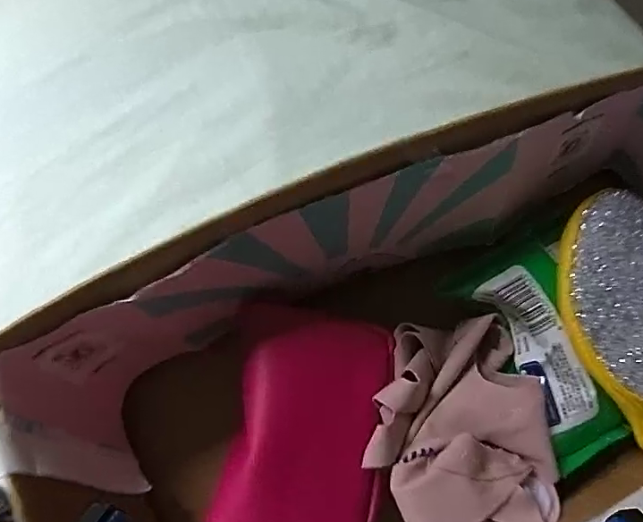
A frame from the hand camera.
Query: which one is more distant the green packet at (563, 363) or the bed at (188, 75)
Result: The bed
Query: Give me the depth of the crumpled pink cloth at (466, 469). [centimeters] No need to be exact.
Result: Approximately 19 cm
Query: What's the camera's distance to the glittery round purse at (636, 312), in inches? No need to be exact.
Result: Approximately 8 in
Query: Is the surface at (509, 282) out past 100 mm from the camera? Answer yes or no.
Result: Yes
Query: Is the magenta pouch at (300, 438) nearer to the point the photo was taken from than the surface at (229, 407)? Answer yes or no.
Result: Yes
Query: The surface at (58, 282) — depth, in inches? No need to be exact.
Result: Approximately 11 in
